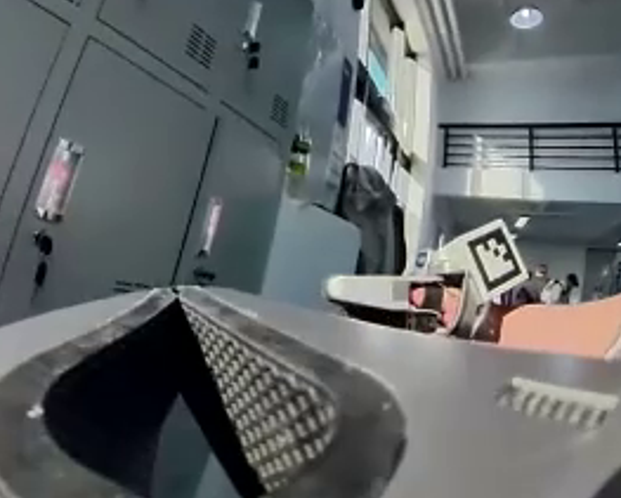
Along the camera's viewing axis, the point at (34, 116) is 31.0 centimeters out.
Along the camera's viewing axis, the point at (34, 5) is 26.0 centimeters out.
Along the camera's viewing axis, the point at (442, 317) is 36.8 centimeters out.
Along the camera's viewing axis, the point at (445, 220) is 714.8 centimeters out.
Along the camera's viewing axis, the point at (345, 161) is 251.7 centimeters out.
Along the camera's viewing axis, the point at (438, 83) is 663.7 centimeters out.
